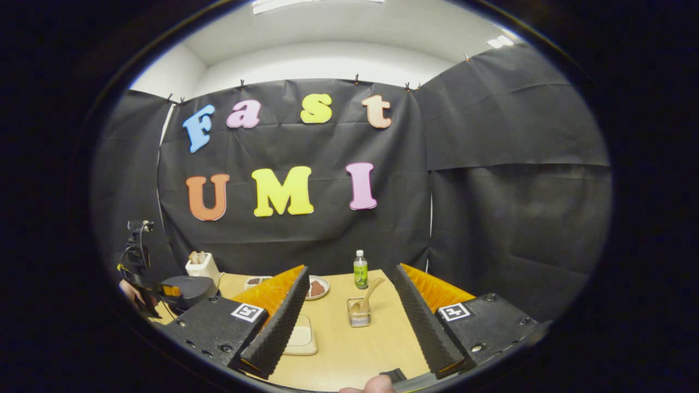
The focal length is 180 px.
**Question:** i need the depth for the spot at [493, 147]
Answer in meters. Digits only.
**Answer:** 0.608

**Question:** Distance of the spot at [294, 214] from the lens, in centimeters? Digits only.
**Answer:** 97.1

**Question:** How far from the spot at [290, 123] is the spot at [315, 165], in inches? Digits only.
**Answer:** 13.7

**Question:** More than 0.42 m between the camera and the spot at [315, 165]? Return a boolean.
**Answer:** True

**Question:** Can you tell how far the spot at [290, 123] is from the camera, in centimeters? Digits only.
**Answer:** 93.5

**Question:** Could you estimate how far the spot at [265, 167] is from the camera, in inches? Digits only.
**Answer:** 36.5

